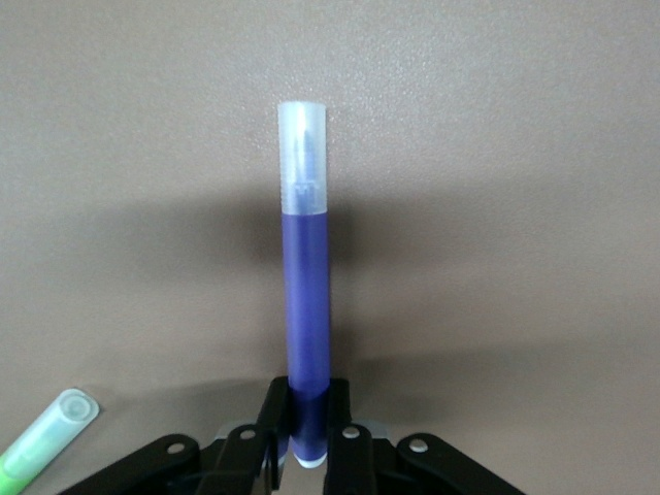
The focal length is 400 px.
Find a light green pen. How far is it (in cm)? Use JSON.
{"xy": [74, 409], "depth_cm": 15.1}
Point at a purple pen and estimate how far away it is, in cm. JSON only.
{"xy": [301, 118], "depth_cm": 12.3}
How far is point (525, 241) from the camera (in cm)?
14.1
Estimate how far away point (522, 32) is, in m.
0.125
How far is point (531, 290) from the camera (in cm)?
14.5
